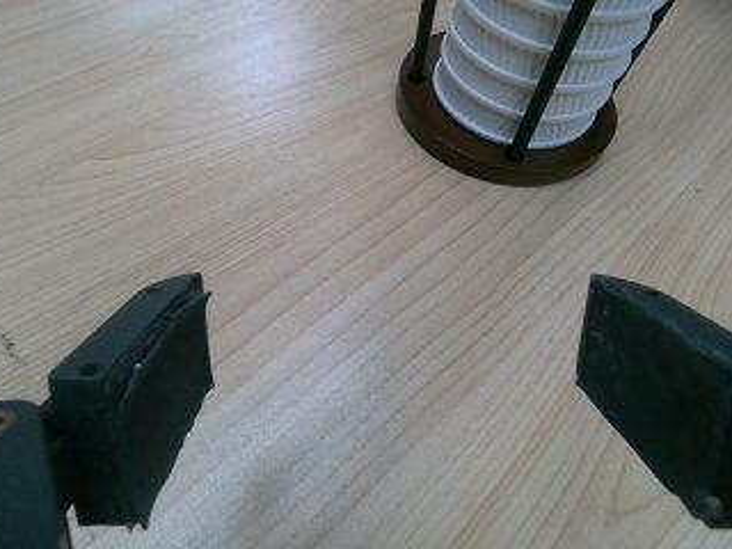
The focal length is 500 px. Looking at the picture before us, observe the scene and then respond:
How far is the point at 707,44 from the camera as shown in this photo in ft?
1.01

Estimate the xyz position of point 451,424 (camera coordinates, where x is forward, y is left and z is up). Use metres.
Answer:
(0.165, -0.028, -0.050)

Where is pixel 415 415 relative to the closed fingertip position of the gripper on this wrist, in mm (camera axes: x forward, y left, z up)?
(52, -12, -39)

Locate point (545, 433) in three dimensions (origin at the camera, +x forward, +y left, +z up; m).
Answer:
(0.167, -0.059, -0.053)

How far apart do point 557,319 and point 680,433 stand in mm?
119

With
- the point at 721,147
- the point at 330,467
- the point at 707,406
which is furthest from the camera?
the point at 721,147

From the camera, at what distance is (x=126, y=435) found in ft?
0.21

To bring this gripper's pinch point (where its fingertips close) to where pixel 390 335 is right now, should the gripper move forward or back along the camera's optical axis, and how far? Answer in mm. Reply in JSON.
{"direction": "forward", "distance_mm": 67}

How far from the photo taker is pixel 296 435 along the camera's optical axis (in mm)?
157

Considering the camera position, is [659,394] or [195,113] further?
[195,113]

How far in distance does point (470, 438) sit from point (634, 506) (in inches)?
2.11

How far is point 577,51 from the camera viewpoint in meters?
0.18

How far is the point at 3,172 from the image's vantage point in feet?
0.66

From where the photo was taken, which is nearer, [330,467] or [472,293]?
[330,467]

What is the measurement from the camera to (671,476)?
0.08m

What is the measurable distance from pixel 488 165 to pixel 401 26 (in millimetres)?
122

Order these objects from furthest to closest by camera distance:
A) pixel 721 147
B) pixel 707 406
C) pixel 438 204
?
pixel 721 147
pixel 438 204
pixel 707 406

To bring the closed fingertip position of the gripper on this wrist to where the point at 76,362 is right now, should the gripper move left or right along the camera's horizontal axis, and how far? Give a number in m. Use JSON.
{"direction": "left", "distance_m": 0.043}

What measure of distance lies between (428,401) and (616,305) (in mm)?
91

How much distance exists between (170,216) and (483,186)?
0.445 feet

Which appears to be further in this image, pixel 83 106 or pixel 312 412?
pixel 83 106

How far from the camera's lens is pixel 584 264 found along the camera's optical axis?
0.21 metres

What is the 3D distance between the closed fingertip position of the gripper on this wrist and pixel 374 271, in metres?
0.08

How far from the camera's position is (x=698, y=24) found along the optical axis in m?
0.32

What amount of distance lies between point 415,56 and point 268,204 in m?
0.10

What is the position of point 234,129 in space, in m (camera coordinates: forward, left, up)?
(0.228, 0.061, 0.068)

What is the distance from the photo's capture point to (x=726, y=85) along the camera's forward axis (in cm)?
28.8
